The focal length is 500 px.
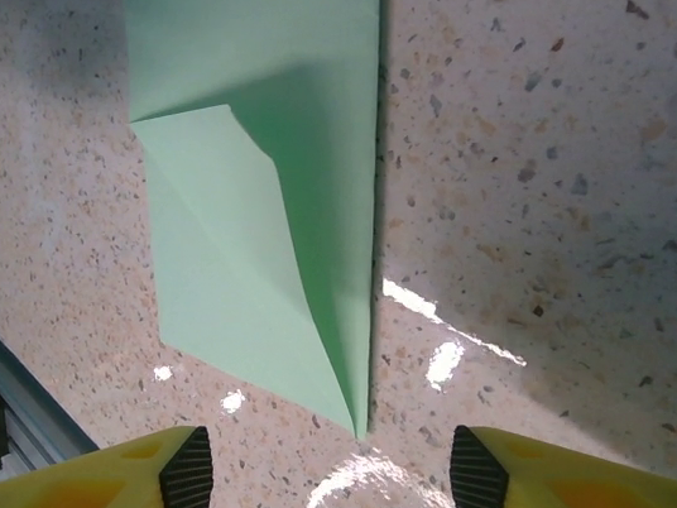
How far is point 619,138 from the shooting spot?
8.6 centimetres

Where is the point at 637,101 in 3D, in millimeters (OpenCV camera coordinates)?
(50, -25, 83)

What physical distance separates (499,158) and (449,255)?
0.02m

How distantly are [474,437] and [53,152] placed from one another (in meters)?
0.21

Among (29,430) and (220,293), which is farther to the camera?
(29,430)

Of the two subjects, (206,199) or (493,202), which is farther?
(206,199)

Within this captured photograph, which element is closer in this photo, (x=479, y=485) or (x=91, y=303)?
(x=479, y=485)

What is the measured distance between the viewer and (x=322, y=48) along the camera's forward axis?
11.8 cm

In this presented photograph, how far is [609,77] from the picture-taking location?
0.09 m

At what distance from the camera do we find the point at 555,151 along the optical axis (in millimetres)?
93

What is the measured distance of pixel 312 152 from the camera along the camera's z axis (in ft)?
0.41

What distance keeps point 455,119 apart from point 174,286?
0.382 feet

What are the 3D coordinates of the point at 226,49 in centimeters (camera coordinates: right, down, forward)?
(-3.1, -5.6, 13.6)

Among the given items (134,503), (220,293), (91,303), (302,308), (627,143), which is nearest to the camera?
(134,503)

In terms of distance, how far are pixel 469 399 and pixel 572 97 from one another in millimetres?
67

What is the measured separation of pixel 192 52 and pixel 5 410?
0.32 meters

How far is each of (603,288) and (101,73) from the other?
0.17 meters

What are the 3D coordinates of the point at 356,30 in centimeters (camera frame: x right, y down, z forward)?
(0.4, -5.0, 11.2)

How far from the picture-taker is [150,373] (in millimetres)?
199

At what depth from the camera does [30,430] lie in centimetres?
30.9

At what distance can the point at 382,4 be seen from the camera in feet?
0.35

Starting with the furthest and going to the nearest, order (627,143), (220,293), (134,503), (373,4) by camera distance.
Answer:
(220,293) → (373,4) → (627,143) → (134,503)

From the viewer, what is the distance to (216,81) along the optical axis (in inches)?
5.56
